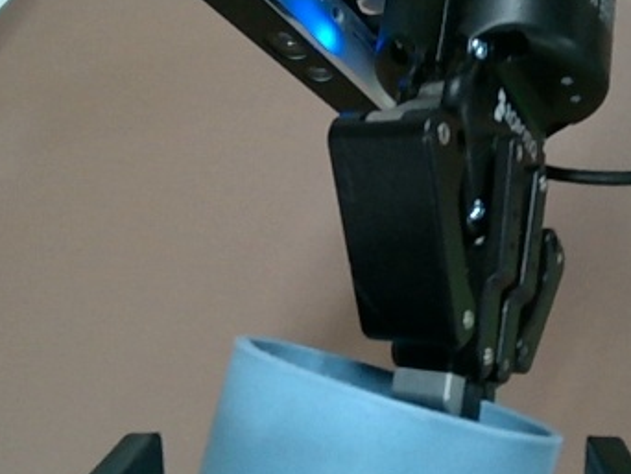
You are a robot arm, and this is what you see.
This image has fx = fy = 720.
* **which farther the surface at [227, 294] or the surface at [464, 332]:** The surface at [227, 294]
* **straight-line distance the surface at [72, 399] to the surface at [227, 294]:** 5 inches
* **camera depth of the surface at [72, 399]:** 23 inches
